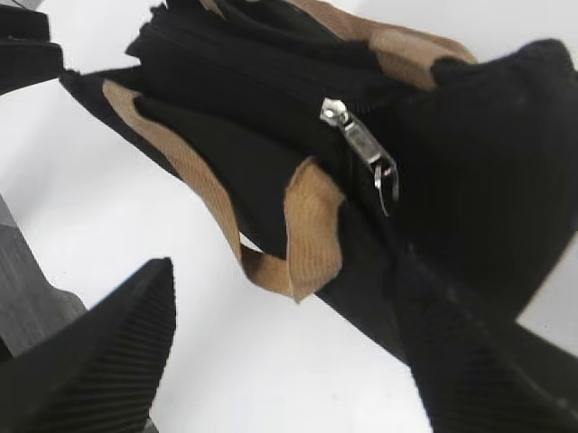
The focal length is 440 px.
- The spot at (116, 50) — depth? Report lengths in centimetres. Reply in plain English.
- Roughly 53.3 cm.
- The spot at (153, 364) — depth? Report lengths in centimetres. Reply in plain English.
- Roughly 10.4 cm.
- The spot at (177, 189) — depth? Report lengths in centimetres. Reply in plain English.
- Roughly 44.4 cm.
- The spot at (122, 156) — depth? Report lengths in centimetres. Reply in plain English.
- Roughly 49.7 cm.
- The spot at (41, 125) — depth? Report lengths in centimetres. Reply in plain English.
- Roughly 59.8 cm.
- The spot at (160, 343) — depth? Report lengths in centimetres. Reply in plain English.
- Roughly 10.8 cm.
